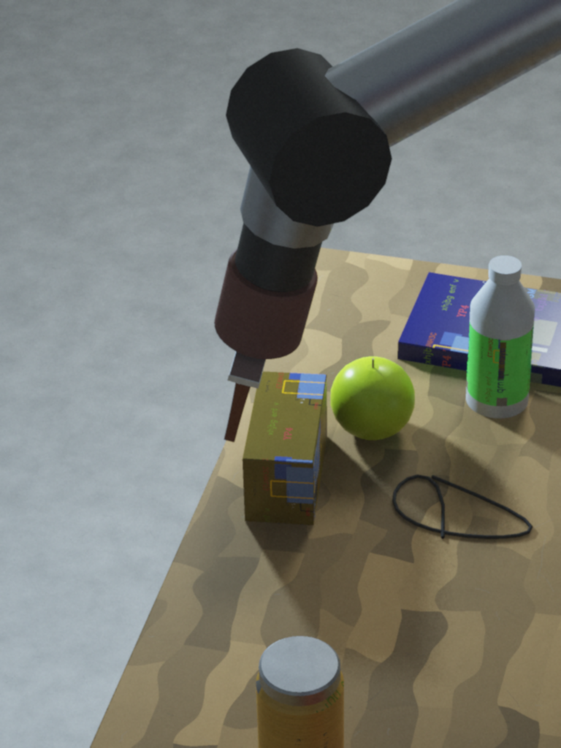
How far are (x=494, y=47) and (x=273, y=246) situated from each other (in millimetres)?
200

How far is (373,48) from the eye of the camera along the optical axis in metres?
1.30

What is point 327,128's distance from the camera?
4.113 ft

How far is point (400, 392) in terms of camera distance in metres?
1.83

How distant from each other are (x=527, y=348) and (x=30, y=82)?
270.1 centimetres

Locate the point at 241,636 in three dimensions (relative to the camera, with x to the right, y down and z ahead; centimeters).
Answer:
(-3.3, 22.4, 166.5)

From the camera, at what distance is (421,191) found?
3.97 meters

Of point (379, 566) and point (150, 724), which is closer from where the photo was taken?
point (150, 724)

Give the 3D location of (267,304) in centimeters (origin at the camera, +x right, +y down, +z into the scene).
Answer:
(-0.9, -4.9, 136.4)

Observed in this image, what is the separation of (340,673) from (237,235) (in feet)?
8.06

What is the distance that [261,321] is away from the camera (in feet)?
4.51

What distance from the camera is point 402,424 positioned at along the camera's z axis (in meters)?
1.84

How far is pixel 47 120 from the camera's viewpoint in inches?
166.29

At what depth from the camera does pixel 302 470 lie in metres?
1.74

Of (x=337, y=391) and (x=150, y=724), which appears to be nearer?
(x=150, y=724)

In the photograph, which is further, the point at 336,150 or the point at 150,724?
the point at 150,724

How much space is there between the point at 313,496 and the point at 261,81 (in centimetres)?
55.0

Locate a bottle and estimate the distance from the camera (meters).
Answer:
[500, 342], 1.836 meters
